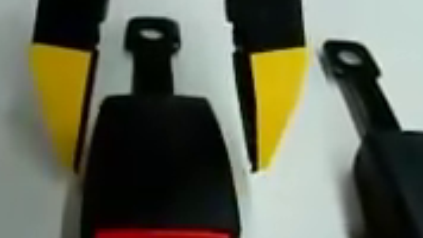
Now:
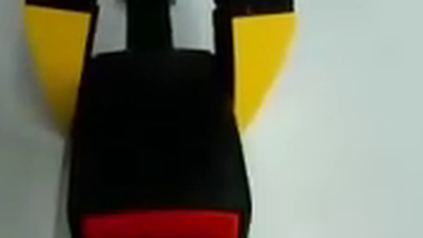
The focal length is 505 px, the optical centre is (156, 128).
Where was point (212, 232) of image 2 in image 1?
moved
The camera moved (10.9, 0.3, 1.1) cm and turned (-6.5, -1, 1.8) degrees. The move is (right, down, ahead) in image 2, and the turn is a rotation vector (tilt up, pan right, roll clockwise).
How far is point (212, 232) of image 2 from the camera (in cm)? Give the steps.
Same point in image 1: it moved, so can't triangulate
Estimated depth: about 14.0 cm
